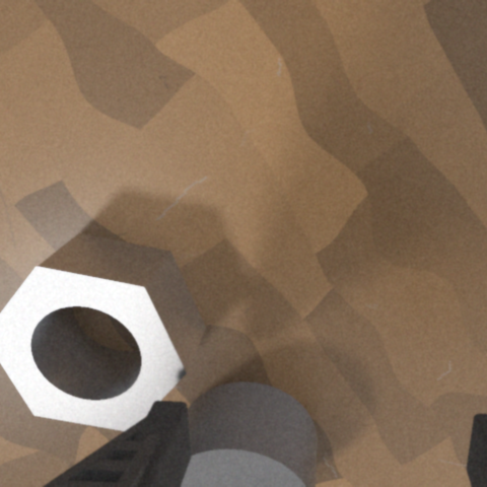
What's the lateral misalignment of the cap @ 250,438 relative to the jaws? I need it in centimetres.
1.5 cm left
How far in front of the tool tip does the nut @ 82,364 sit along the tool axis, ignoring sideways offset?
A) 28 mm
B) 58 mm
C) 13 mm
C
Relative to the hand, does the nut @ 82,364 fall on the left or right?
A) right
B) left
B
